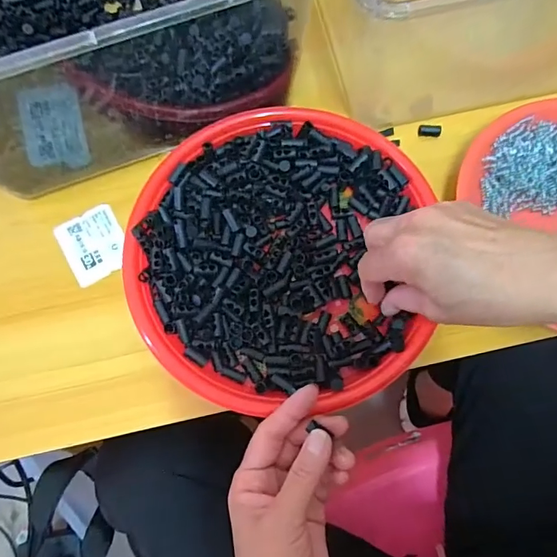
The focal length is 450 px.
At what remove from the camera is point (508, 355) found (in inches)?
16.47

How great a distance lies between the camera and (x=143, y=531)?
36.1 cm

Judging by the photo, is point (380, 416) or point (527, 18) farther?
point (380, 416)

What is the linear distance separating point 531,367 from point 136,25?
1.375ft

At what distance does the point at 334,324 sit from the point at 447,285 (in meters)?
0.109

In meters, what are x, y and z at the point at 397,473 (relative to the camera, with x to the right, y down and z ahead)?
(0.136, 0.224, 0.502)

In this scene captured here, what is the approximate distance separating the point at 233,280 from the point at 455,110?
0.814 feet

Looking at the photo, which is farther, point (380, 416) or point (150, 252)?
point (380, 416)

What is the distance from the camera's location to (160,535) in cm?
35.6

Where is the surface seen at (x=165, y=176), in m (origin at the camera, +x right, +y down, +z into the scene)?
(-0.090, -0.081, 0.362)

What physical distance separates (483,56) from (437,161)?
4.33 inches

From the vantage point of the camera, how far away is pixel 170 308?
0.338m

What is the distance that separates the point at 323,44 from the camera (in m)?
0.417

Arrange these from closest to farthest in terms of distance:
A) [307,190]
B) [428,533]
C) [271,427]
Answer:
[271,427], [307,190], [428,533]

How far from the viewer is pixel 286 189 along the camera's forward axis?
360mm

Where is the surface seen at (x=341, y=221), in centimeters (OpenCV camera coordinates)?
(5.1, -4.6, 36.2)

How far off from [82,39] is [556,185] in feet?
1.169

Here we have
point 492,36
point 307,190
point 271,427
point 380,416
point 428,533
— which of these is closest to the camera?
point 271,427

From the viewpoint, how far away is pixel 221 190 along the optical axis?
1.180ft

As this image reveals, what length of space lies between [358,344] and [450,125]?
8.30 inches

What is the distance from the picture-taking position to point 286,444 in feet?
0.991

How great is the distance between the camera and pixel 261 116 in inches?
14.72

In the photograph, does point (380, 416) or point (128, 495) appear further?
point (380, 416)
